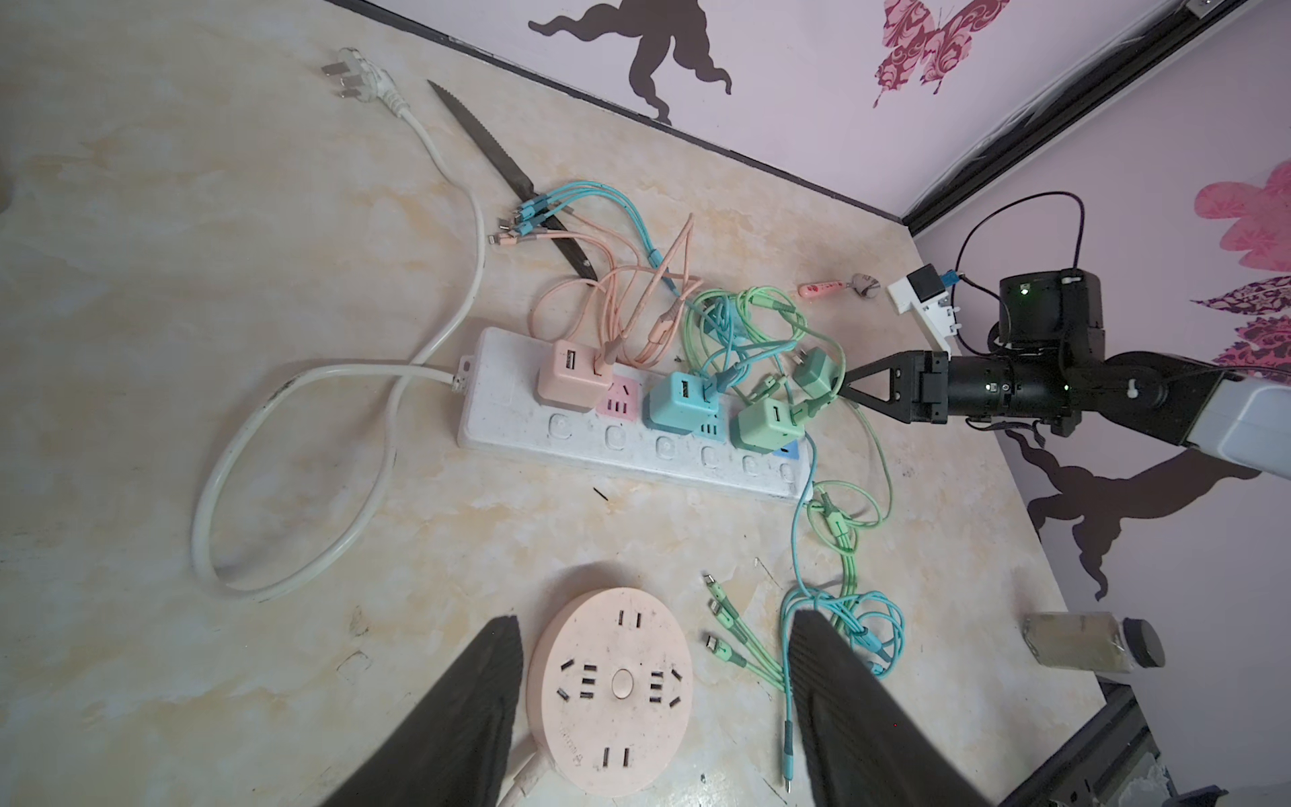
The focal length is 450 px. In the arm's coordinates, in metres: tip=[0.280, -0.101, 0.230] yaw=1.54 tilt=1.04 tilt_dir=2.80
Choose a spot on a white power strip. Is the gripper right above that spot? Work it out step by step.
White power strip: at (620, 454)
Going straight down, the gripper lands at: (475, 645)
Gap right in the picture ~ 0.075 m
Gap up in the picture ~ 0.114 m
Picture right, in the arm's axes = (cos(yaw), sin(yaw)) = (cos(1.54), sin(1.54)) = (0.031, 1.000)
Picture up, in the arm's axes = (-sin(yaw), cos(yaw)) = (-1.000, 0.031)
Move = gap right * picture right + gap up * picture up = 0.075 * (0.031, 1.000) + 0.114 * (-1.000, 0.031) = (-0.112, 0.079) m
Target = tip + move = (0.280, -0.101) + (-0.112, 0.079) = (0.168, -0.022) m
Length of the move = sqrt((-0.112)**2 + 0.079**2) = 0.137 m
Lined up (within 0.02 m)? 0.137 >= 0.02, so no
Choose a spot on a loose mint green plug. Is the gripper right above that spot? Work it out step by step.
Loose mint green plug: at (817, 369)
Going straight down, the gripper lands at: (475, 645)
Gap right in the picture ~ 0.214 m
Gap up in the picture ~ 0.184 m
Picture right, in the arm's axes = (cos(yaw), sin(yaw)) = (cos(1.54), sin(1.54)) = (0.031, 1.000)
Picture up, in the arm's axes = (-sin(yaw), cos(yaw)) = (-1.000, 0.031)
Move = gap right * picture right + gap up * picture up = 0.214 * (0.031, 1.000) + 0.184 * (-1.000, 0.031) = (-0.177, 0.220) m
Target = tip + move = (0.280, -0.101) + (-0.177, 0.220) = (0.103, 0.119) m
Length of the move = sqrt((-0.177)**2 + 0.220**2) = 0.282 m
Lined up (within 0.02 m)? 0.282 >= 0.02, so no
